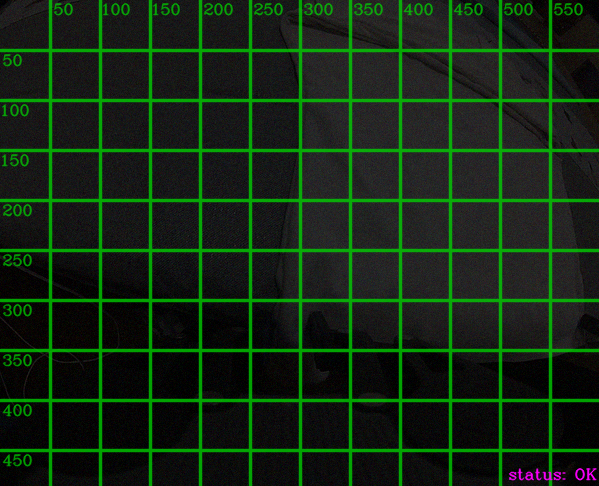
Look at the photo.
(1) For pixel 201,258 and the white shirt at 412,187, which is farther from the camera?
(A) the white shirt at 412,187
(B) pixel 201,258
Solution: (A) the white shirt at 412,187
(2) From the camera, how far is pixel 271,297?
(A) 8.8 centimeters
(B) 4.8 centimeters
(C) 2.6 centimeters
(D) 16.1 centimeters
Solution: (D) 16.1 centimeters
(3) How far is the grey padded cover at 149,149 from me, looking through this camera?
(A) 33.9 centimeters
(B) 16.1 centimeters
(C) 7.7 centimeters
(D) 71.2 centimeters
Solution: (B) 16.1 centimeters
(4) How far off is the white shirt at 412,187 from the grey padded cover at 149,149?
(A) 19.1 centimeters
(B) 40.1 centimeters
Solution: (A) 19.1 centimeters
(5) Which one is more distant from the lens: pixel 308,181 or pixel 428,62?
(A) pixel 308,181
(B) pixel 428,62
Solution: (B) pixel 428,62
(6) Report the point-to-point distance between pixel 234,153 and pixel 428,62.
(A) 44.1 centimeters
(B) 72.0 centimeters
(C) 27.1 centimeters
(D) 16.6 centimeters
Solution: (C) 27.1 centimeters
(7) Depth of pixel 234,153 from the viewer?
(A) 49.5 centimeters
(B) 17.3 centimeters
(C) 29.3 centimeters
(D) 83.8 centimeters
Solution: (B) 17.3 centimeters
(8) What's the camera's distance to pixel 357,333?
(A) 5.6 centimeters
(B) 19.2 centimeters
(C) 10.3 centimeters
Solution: (C) 10.3 centimeters
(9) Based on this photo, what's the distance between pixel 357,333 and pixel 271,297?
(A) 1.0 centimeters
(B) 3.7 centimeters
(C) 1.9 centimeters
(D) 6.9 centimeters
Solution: (D) 6.9 centimeters
